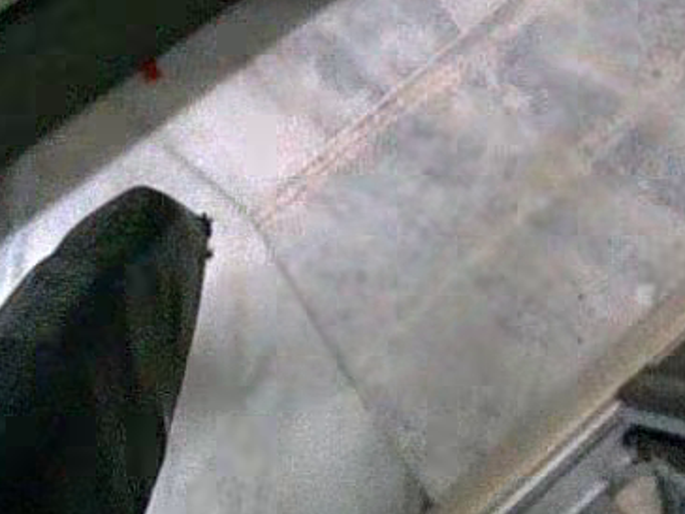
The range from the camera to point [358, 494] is 69 centimeters.
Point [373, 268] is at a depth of 71 centimeters.
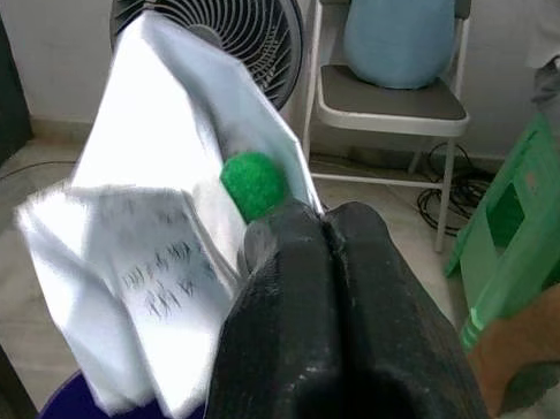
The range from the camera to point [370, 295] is 6 centimeters.
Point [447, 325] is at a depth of 7 centimeters.
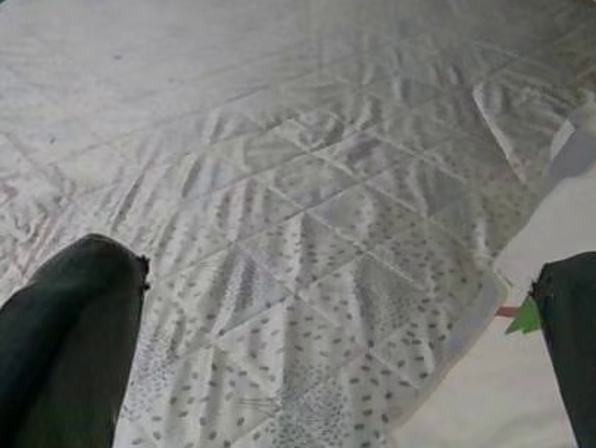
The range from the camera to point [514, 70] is 96 centimeters.
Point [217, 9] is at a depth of 119 centimeters.
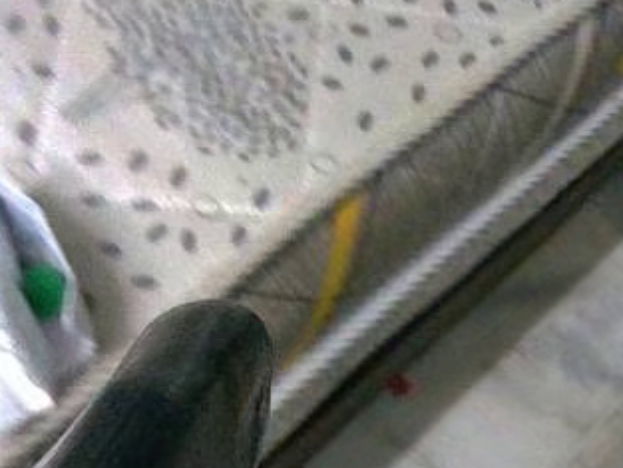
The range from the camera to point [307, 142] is 34 centimeters.
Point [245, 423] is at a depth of 9 centimeters.
